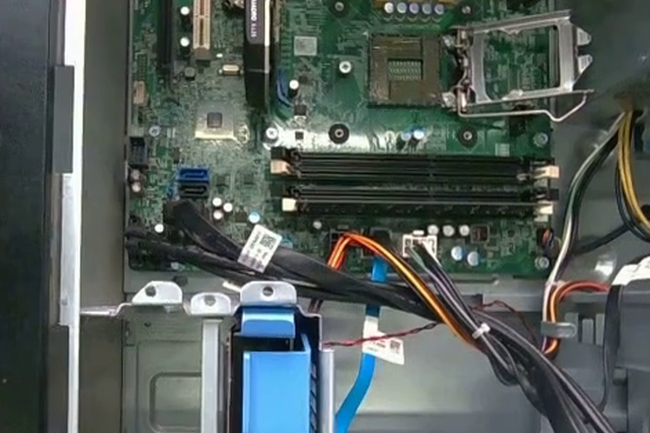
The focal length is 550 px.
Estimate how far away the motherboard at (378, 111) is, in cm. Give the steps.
True span ~ 21.9 cm
Opposite edges: (129, 111), (519, 111)
Span in the image = 519 - 129 = 390 px
Distance = focal length * true span / span in the image = 550 * 21.9 / 390 = 30.9 cm
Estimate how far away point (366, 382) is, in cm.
25.8
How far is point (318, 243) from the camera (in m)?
0.310
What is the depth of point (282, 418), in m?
0.168
